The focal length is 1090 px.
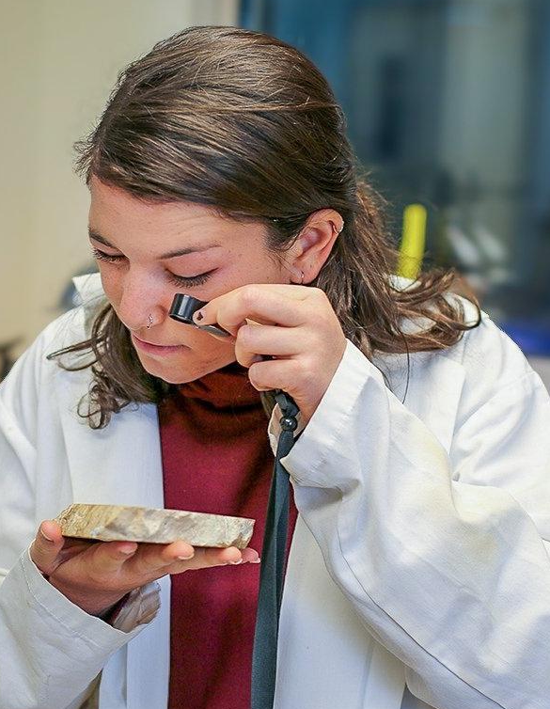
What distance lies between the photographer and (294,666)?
1.00 m

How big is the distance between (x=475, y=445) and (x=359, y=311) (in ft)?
0.58

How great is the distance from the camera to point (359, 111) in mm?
2432

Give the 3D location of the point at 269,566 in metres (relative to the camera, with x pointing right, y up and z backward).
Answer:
(0.00, -0.17, -0.87)

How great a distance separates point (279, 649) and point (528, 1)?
5.43ft

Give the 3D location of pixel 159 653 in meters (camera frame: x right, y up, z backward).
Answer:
(-0.11, -0.29, -1.04)

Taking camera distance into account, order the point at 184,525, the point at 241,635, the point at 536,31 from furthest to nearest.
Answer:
the point at 536,31, the point at 241,635, the point at 184,525

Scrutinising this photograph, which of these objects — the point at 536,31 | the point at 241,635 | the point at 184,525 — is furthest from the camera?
the point at 536,31

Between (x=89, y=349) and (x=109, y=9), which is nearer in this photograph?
(x=89, y=349)

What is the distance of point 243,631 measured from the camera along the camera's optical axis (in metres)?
1.05

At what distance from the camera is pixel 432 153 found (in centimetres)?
235

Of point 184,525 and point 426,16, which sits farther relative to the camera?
point 426,16

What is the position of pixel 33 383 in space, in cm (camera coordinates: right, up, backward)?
(-26, -3, -116)

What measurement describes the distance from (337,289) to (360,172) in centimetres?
17

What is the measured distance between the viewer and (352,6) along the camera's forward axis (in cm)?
244

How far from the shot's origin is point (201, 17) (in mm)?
2400

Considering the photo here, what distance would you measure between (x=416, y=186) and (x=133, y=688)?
5.09 feet

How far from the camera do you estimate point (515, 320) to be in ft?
7.27

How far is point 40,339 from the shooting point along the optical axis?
1.20 m

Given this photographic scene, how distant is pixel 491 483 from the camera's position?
3.26 ft

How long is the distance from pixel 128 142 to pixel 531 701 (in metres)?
0.58

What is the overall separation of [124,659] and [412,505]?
0.36 metres
